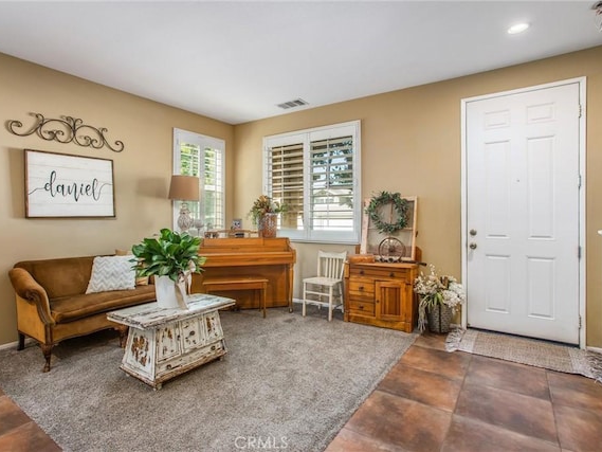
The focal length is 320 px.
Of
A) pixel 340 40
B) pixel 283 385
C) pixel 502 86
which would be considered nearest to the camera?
pixel 283 385

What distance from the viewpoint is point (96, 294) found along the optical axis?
305 cm

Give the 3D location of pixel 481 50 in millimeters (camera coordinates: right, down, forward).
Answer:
(1645, -1600, 2992)

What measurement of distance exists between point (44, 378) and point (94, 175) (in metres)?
2.10

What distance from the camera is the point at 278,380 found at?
2.40 metres

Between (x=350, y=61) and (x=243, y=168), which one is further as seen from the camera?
(x=243, y=168)

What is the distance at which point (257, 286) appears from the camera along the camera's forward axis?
3.95 meters

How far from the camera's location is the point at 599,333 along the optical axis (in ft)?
9.74

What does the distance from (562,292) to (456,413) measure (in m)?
1.90

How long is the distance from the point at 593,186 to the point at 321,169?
9.18ft

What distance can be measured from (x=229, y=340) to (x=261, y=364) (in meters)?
0.66

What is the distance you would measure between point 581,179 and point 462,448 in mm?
2640

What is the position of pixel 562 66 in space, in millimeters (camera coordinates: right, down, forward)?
(2438, -1492, 3092)

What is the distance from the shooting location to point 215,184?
4.99 meters

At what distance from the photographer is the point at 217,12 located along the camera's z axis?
2.38m

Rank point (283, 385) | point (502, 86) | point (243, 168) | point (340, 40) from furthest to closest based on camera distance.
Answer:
point (243, 168) → point (502, 86) → point (340, 40) → point (283, 385)

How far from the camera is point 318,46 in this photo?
2.88m

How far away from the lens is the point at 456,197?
141 inches

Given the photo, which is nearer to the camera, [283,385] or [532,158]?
[283,385]

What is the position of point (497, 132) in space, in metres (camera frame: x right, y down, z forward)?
(2.01, -0.95, 3.37)

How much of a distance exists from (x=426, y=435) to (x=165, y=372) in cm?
173

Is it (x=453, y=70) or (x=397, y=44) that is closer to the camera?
(x=397, y=44)

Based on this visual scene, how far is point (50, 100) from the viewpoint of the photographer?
10.5ft
